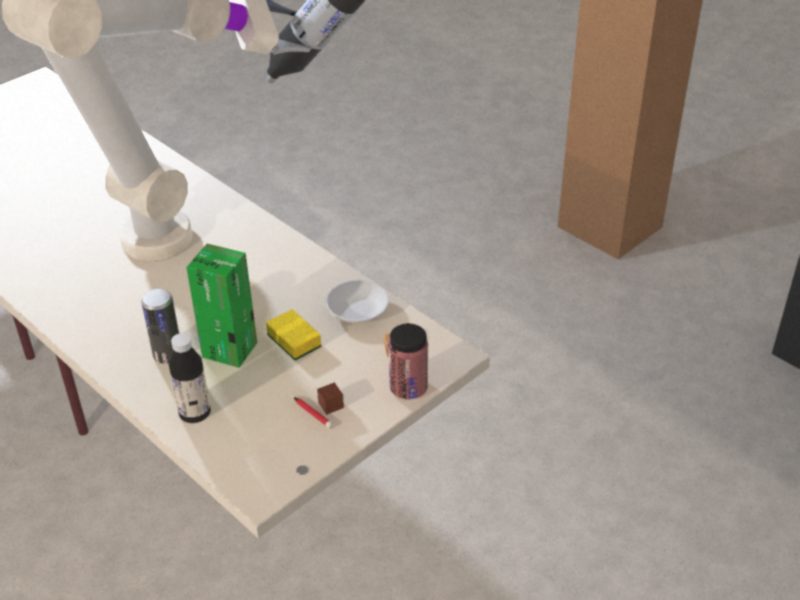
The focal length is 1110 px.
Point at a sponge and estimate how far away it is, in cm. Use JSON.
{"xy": [293, 334], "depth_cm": 195.9}
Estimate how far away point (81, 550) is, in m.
2.80
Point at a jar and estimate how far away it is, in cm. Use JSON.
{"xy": [408, 361], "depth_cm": 181.3}
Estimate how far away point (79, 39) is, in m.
1.79
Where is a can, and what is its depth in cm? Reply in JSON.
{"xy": [160, 323], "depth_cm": 188.5}
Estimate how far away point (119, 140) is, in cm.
198.4
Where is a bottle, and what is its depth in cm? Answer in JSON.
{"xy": [310, 34], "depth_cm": 228.8}
